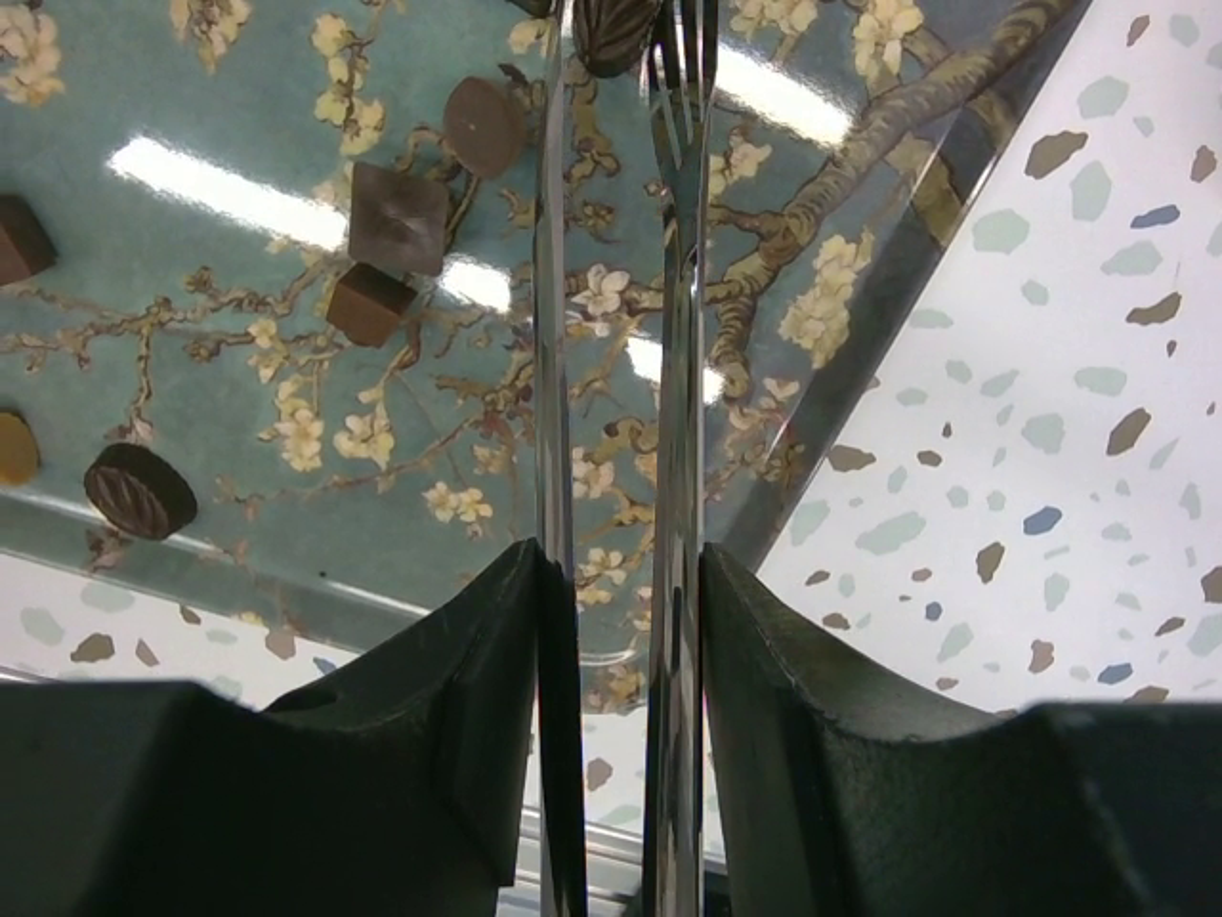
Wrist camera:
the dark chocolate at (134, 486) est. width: 0.034 m
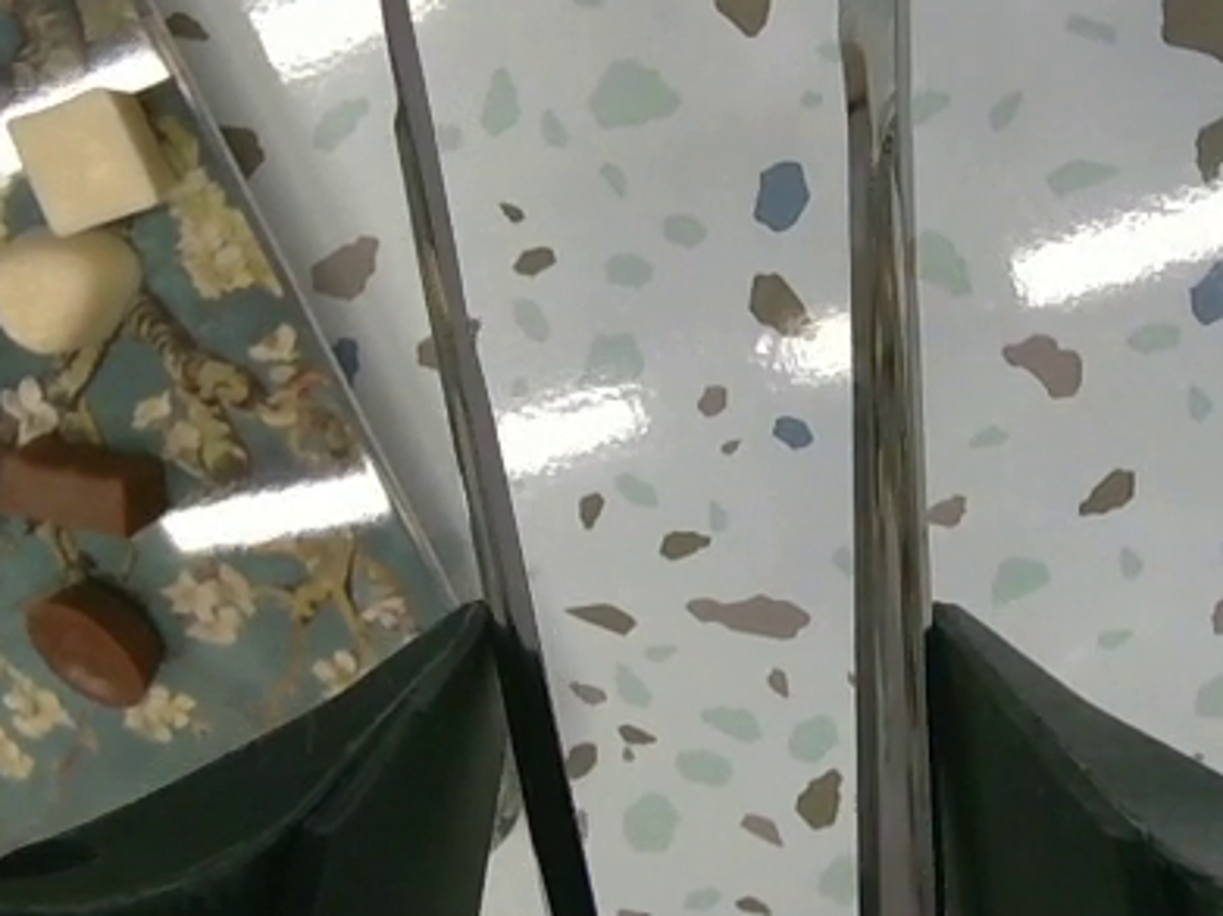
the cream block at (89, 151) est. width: 0.029 m
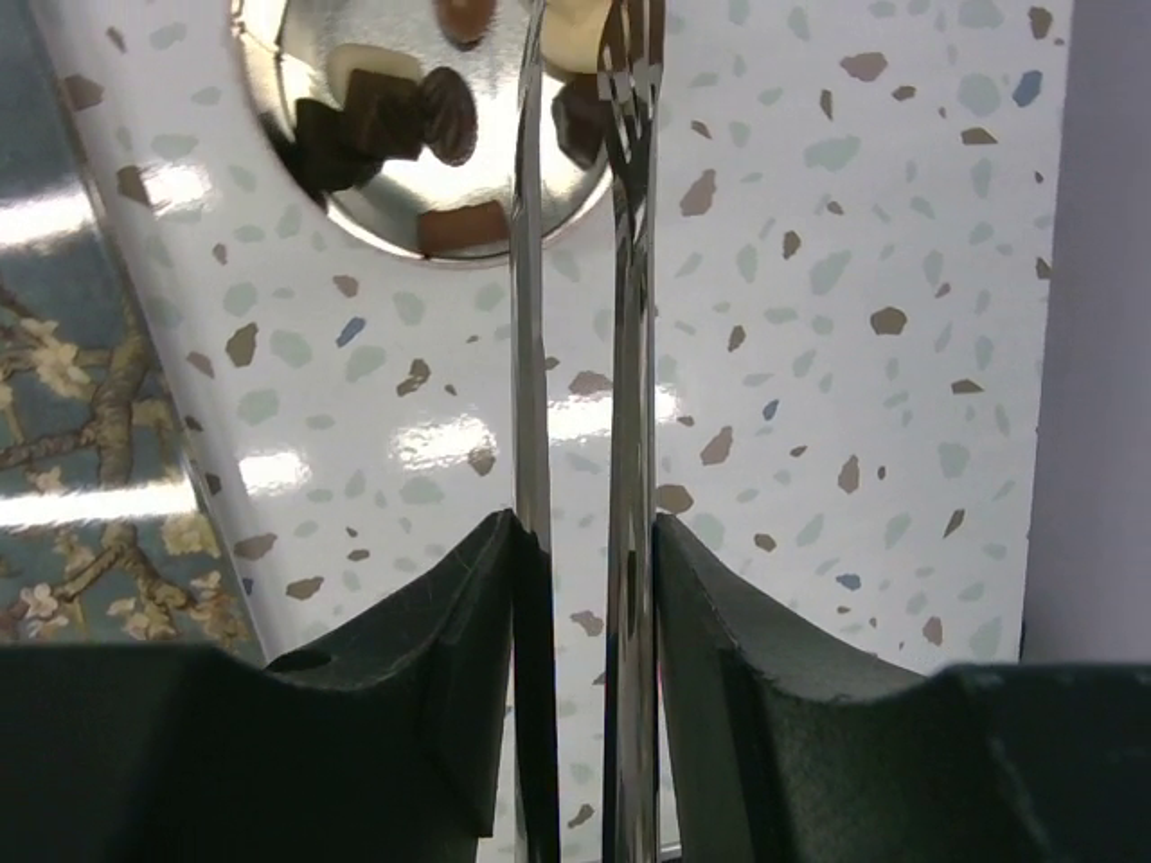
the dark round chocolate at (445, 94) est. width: 0.020 m
